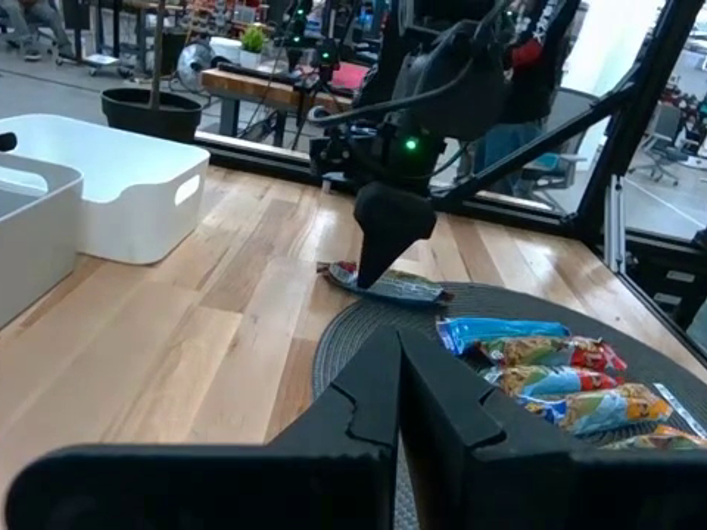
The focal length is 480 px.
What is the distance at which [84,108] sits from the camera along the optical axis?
323.6cm

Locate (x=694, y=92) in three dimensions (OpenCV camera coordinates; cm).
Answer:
(246.1, -124.8, 337.6)

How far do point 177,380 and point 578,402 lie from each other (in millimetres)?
277

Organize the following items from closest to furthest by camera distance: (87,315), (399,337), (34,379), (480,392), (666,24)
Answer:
(480,392) → (399,337) → (34,379) → (87,315) → (666,24)

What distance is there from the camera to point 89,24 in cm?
401.7

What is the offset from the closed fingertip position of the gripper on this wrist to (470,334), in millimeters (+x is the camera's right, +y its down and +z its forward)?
(86, 38, 287)

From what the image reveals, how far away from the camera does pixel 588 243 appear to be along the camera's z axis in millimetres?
753

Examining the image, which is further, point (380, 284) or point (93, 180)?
point (93, 180)

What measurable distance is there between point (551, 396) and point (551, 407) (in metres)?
0.021

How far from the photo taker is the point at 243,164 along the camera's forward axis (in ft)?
2.479

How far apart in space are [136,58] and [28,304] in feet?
14.673

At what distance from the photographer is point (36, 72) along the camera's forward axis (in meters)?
3.796

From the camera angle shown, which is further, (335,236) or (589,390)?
(335,236)

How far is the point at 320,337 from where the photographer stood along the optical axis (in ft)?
1.286

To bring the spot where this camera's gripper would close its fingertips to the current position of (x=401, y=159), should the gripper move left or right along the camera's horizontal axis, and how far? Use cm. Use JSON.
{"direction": "right", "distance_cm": 2.8}

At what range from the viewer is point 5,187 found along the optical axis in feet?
1.303

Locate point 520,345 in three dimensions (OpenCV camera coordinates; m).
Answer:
(0.136, 0.065, 0.385)

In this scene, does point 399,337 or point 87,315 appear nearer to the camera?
point 399,337

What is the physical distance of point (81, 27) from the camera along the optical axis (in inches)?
157.90

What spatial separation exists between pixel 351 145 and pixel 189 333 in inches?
7.76

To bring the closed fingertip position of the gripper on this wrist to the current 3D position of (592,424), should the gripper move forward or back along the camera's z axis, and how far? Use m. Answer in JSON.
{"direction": "forward", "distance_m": 0.214}

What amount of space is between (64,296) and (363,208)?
0.790 feet

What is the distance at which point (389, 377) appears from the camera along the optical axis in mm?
77

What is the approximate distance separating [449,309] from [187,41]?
3.105 metres

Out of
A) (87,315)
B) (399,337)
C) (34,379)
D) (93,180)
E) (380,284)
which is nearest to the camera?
(399,337)

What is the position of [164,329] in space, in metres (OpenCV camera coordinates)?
(-0.143, 0.048, 0.361)

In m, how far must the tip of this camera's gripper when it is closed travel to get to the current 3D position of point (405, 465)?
0.204
